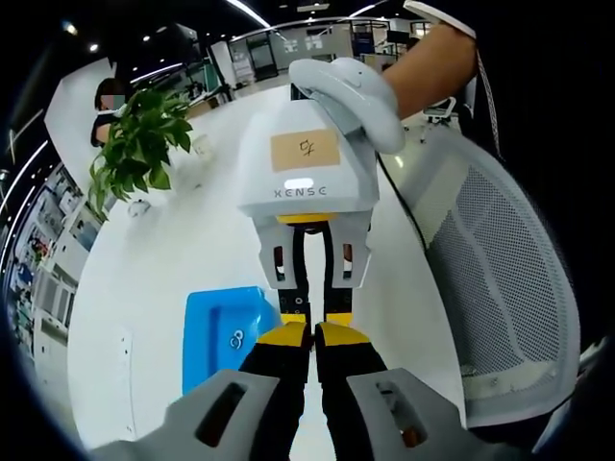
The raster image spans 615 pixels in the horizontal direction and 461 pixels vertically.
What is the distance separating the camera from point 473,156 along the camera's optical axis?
20.6cm

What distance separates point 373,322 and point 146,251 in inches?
21.08

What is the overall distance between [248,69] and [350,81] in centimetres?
653.8

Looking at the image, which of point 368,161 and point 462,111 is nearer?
point 368,161

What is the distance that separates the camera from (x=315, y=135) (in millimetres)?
71

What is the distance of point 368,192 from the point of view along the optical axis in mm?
82

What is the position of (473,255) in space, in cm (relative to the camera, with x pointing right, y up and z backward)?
(24.4, -3.7, -23.1)

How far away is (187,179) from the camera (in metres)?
0.563

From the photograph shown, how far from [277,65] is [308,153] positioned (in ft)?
20.978

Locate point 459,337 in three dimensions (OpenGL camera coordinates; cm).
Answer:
(23.5, -16.8, -22.3)

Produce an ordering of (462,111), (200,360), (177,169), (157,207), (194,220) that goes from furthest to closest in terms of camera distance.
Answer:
1. (462,111)
2. (177,169)
3. (157,207)
4. (194,220)
5. (200,360)

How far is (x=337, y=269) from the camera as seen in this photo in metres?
0.144

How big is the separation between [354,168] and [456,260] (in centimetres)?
30.7

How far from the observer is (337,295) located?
0.481 feet

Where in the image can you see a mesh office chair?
[500,289]

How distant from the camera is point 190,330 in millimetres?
218

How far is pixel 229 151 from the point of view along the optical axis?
24.18 inches

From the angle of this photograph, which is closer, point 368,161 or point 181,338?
point 368,161
